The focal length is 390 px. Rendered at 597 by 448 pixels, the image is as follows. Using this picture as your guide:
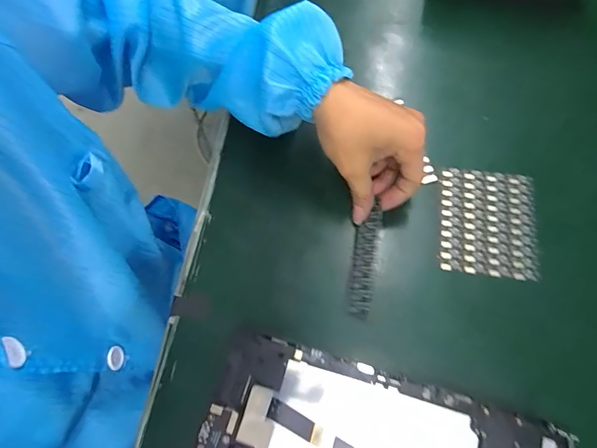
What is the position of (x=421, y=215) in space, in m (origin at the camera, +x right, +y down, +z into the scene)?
(0.112, -0.008, 0.354)

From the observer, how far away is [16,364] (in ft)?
0.753

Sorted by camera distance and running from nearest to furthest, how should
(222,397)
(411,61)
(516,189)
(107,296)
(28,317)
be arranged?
(28,317), (222,397), (107,296), (516,189), (411,61)

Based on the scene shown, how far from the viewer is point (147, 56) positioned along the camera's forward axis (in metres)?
0.347

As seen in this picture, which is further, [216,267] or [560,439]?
[216,267]

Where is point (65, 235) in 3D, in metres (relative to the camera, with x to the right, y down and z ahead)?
(-0.162, 0.008, 0.272)

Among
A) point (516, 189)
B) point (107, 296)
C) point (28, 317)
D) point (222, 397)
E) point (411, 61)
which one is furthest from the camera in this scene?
point (411, 61)

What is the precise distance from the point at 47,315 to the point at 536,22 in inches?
20.92

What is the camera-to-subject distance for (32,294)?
25.2cm

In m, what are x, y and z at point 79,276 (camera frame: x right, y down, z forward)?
(-0.161, 0.039, 0.288)

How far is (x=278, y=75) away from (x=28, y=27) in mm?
159

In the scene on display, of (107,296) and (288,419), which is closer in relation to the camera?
(288,419)

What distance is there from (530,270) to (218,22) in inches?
12.80

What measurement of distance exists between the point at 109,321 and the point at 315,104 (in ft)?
0.793

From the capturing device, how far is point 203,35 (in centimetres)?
31.1

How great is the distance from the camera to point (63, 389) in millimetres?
275

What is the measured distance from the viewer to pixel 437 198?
35.5 cm

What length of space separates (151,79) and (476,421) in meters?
0.383

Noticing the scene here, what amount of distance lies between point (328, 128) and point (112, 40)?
187mm

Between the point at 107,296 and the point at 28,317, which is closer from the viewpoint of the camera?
the point at 28,317

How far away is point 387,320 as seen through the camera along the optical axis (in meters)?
0.312

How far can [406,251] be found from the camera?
341 mm

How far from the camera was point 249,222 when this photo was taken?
362mm
